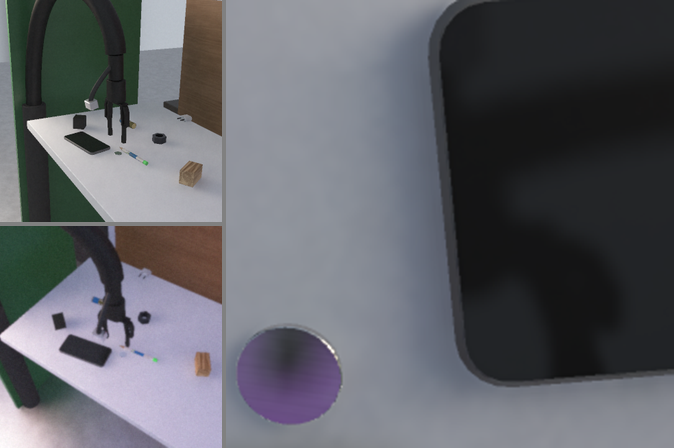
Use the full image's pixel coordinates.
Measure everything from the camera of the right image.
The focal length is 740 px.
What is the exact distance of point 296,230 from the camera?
145mm

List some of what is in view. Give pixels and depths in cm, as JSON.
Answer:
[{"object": "coin", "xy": [289, 374], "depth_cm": 15.1}]

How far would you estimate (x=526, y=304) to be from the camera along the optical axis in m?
0.141

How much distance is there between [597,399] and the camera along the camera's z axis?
15.5cm

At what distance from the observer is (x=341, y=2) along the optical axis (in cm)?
13.5

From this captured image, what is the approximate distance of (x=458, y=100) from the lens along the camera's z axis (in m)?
0.131

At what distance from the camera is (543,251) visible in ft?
0.454
